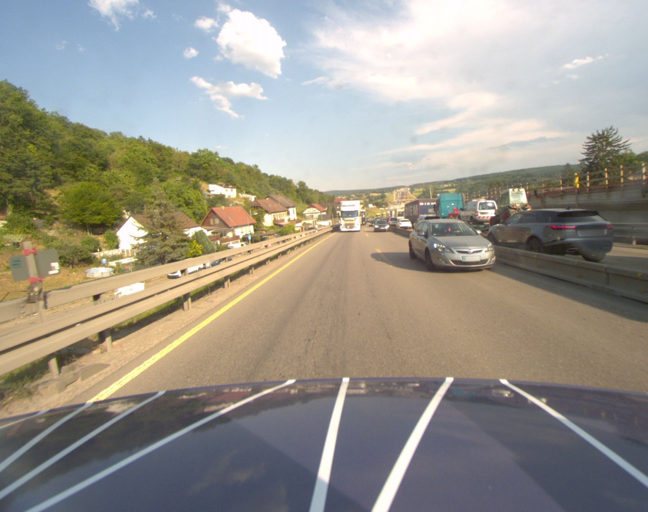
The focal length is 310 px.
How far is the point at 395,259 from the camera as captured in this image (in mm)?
12162

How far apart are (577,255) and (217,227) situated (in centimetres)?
7029

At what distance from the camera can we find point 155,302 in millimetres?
4860

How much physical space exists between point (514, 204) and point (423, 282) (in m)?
12.6

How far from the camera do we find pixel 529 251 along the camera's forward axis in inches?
367

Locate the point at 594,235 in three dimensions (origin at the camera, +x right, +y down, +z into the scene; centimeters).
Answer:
(708, -53, 743)

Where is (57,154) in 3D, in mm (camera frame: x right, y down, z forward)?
(-58593, -22849, 70778)

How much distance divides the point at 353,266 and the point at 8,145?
5950 cm

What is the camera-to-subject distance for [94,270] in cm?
4334

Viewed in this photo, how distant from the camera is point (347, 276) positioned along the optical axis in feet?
30.0

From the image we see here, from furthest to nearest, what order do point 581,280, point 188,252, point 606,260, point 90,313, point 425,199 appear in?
point 188,252 > point 425,199 > point 606,260 > point 581,280 > point 90,313

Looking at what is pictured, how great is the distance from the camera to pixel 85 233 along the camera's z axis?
53.8 meters

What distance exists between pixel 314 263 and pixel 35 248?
163 feet

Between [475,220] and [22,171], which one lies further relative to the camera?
[22,171]

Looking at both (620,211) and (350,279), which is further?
(620,211)

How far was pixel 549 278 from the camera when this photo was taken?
693cm

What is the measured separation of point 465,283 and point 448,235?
3772 mm

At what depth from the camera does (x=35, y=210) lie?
179 feet

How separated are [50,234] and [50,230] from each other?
3988 millimetres

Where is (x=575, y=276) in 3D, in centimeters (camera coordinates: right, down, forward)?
(530, 43, 611)

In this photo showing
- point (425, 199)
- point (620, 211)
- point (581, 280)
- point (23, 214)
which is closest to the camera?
point (581, 280)

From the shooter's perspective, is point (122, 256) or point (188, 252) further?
point (122, 256)

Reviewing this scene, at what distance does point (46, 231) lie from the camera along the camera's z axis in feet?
153
